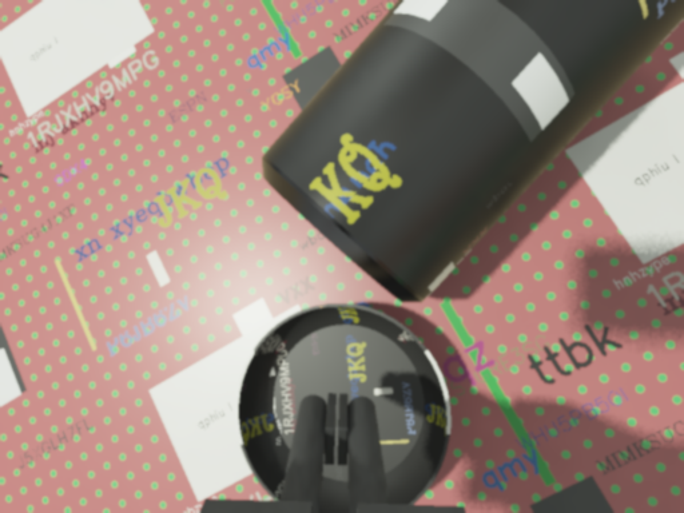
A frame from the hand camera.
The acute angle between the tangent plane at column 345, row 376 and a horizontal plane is 0°.
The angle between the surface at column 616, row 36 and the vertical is 43°.
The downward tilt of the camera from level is 78°.
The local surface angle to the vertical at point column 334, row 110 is 62°.
